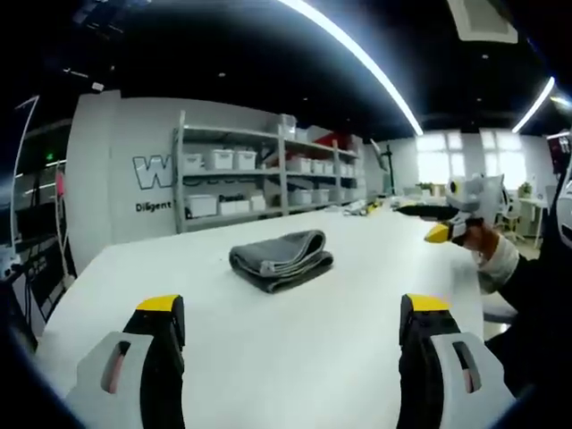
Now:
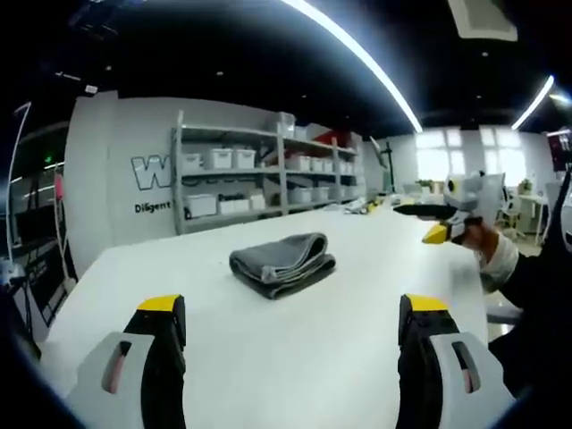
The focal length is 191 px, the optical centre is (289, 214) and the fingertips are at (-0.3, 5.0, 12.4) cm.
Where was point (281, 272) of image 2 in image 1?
[280, 266]
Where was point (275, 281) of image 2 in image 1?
[273, 275]
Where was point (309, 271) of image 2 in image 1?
[307, 266]
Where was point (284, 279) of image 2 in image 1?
[282, 273]
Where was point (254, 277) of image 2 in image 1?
[253, 271]
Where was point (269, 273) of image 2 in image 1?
[268, 267]
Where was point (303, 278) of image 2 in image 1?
[301, 273]
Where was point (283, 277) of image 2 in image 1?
[282, 271]
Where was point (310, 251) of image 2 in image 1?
[308, 247]
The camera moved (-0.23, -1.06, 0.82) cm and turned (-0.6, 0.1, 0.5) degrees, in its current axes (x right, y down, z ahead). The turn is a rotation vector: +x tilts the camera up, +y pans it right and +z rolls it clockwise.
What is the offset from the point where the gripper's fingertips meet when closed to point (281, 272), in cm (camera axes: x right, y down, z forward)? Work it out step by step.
Match in image 1: (280, 266)
Lens distortion: small
Without the rotation = (280, 266) rotated by (0.6, -0.1, -0.5) degrees = (280, 264)
Disparity in y = 264 − 272 = -8 px, too small to triangulate
Depth by eye ≈ 32.7 cm
Right of the camera ≈ -1.3 cm
Down from the camera ≈ 10.2 cm
From the fingertips = (right, down, depth) − fingertips = (-1.3, 10.2, 32.7) − (-0.3, 5.0, 12.4) = (-1.0, 5.2, 20.3) cm
Between the fingers? no
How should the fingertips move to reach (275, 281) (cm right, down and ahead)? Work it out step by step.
Match in image 1: (273, 275)
Lens distortion: small
Without the rotation = (273, 275) rotated by (0.6, -0.1, -0.5) degrees = (273, 273)
Disparity in y = 273 − 281 = -8 px, too small to triangulate
Depth by eye ≈ 31.3 cm
Right of the camera ≈ -2.4 cm
Down from the camera ≈ 11.5 cm
From the fingertips = (right, down, depth) − fingertips = (-2.4, 11.5, 31.3) − (-0.3, 5.0, 12.4) = (-2.1, 6.5, 18.9) cm
Between the fingers? no
